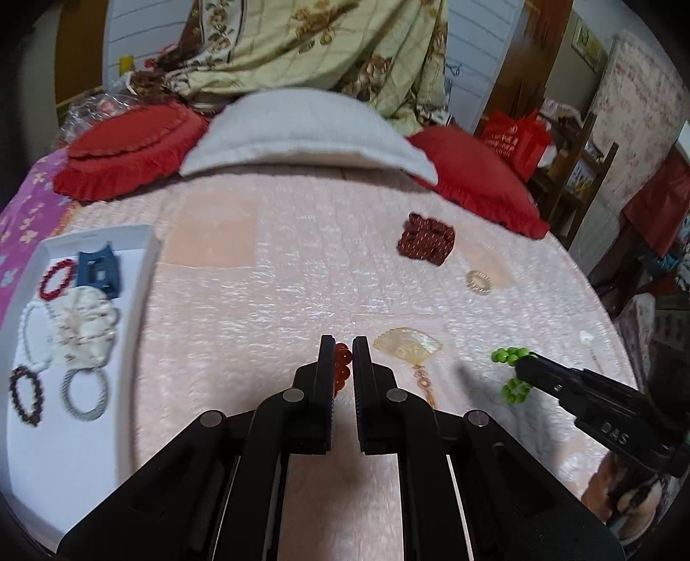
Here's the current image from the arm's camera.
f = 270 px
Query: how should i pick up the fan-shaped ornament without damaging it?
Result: grip the fan part gently and lift slowly so the dangling bit doesn't snag or get pulled.
Query: How far do you reckon the tassel near [423, 381] is from the pink quilted bedspread near [301, 281]? A rough figure will do.
Result: Around 16 cm
Query: What depth would a depth sensor at the camera report for the surface at [411, 61]? A rough figure will do.
Result: Around 68 cm
Query: Am I right that the tassel near [423, 381] is closer to the camera than the surface at [391, 313], or not?
Result: Yes
Query: Estimate the distance between the camera and the pink quilted bedspread near [301, 281]. A rough figure will do.
Result: Around 27 cm
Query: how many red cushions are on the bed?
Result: there are two red cushions.
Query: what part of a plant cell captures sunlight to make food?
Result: the chloroplast
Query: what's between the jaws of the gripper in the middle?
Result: it has some round red beads between its jaws.
